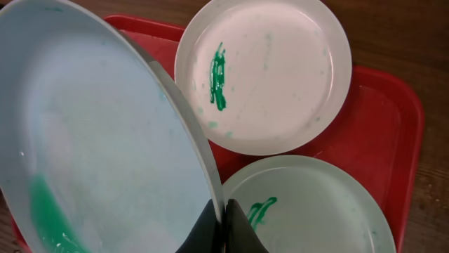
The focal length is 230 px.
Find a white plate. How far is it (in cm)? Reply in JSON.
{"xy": [281, 39], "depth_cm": 25.3}
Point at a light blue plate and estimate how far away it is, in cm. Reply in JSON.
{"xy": [103, 140], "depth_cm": 12.9}
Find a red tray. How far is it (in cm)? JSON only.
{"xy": [368, 143], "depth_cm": 24.6}
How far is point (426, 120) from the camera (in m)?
0.25
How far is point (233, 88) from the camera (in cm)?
26.7
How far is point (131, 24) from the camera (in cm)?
29.5
